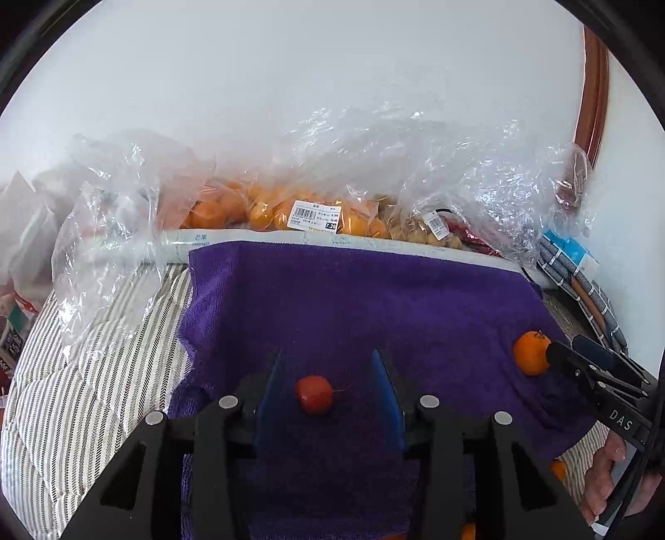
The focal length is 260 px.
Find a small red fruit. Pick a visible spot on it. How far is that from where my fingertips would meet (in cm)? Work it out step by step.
Where the fingertips would meet: pixel (328, 354), depth ≈ 13.1 cm
Small red fruit: pixel (315, 391), depth ≈ 13.5 cm
Ahead = object depth - fingertip depth = 13.5 - 13.1 = 0.4 cm
Right of the fingertips ≈ -0.7 cm
Down from the fingertips ≈ 2.3 cm
Total distance = √(ahead² + right² + down²) = √(0.4² + (-0.7)² + 2.3²) = 2.4 cm
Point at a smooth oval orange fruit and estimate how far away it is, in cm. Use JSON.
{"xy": [530, 349], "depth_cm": 17.1}
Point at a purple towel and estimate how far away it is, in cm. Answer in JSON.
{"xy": [328, 477], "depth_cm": 11.3}
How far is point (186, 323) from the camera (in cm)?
14.1
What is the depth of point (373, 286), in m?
0.226
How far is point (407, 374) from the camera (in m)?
0.172
